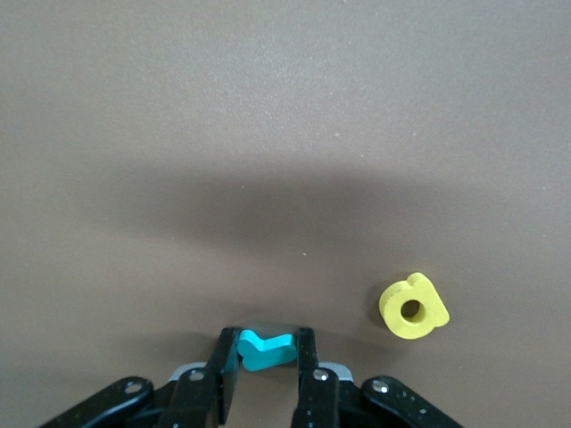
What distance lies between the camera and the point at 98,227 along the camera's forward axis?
0.146 metres

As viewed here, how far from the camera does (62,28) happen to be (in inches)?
5.13

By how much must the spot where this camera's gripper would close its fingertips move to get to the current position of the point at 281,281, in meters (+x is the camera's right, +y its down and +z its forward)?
(0.007, -0.035, -0.014)

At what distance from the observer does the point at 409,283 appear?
146 mm

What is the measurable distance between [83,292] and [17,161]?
61 millimetres

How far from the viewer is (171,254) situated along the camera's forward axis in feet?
0.485

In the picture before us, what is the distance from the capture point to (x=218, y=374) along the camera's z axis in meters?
0.124

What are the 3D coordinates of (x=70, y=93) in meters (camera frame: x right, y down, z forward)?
(-0.086, -0.049, 0.135)

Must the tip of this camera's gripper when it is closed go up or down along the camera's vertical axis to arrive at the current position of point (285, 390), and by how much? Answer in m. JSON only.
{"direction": "down", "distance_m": 0.018}

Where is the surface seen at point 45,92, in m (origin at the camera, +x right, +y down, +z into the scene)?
(-0.095, -0.050, 0.135)

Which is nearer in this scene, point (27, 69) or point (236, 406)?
point (27, 69)

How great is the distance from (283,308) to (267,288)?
0.012 metres

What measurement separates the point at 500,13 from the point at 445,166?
0.191 ft

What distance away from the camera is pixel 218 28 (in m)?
0.130

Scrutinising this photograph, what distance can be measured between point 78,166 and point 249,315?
95mm

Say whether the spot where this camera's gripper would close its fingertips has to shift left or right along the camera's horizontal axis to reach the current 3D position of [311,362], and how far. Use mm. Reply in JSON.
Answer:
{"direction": "right", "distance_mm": 19}

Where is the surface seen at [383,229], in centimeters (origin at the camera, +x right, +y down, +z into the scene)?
(4.0, 0.5, 14.5)

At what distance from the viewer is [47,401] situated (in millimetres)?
164

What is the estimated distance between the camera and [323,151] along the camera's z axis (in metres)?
0.138

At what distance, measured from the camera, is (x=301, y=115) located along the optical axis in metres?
0.136

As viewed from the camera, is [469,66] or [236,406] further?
[236,406]

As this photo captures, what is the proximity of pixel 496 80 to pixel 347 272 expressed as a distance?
9.5 centimetres

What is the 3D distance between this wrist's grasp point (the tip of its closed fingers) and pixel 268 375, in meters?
0.012

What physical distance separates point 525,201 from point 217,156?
0.128 m

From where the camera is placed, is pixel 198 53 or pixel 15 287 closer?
pixel 198 53
